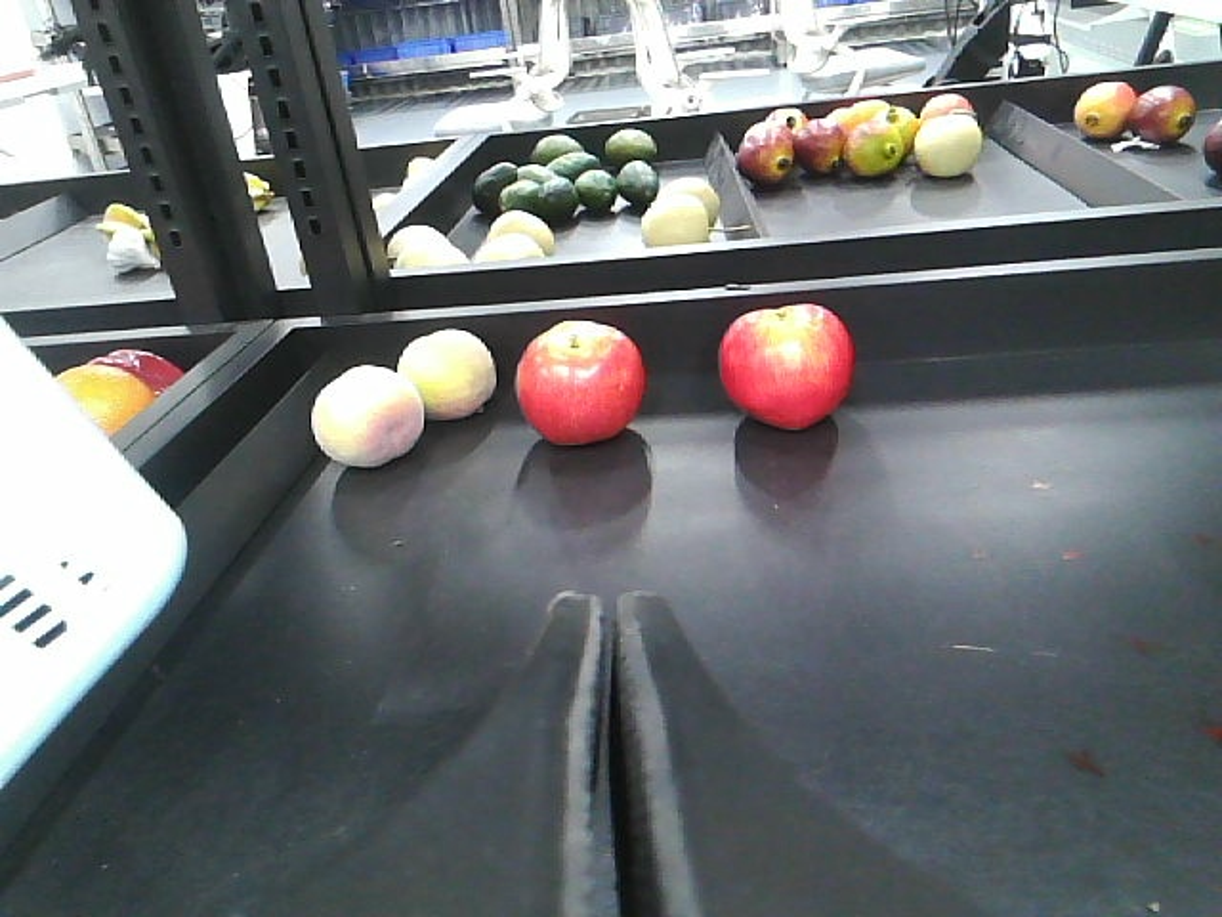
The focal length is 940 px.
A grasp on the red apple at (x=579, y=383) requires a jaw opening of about 96 millimetres.
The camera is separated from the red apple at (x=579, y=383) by 681 millimetres.
